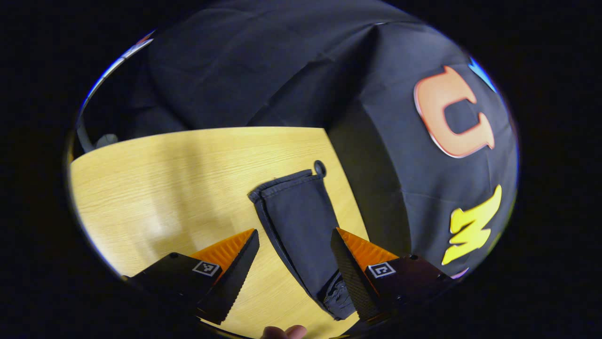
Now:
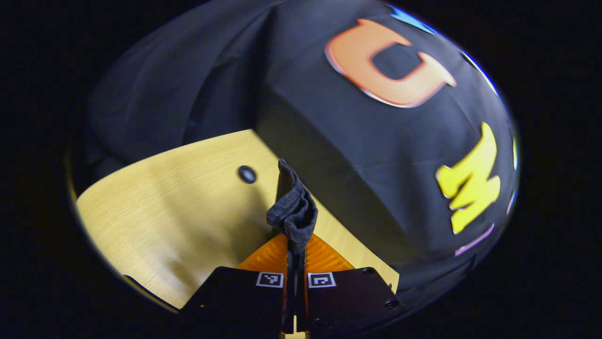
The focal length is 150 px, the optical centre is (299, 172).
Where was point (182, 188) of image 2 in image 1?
[264, 166]
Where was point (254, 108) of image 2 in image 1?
[336, 114]
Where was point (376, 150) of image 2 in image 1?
[421, 182]
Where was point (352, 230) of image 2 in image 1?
[371, 240]
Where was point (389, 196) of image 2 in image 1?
[414, 219]
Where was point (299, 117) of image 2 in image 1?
[376, 137]
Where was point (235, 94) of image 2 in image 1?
[320, 94]
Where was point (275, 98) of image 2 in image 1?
[362, 113]
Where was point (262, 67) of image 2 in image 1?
[357, 81]
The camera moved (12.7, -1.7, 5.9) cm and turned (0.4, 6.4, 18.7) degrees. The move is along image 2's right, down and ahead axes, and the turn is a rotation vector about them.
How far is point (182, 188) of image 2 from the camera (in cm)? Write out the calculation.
In image 1: (264, 166)
Lens distortion: too large to triangulate
Depth by eye ≈ 22.9 cm
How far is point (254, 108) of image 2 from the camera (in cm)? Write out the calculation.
In image 1: (336, 114)
Lens distortion: too large to triangulate
Depth by eye ≈ 38.5 cm
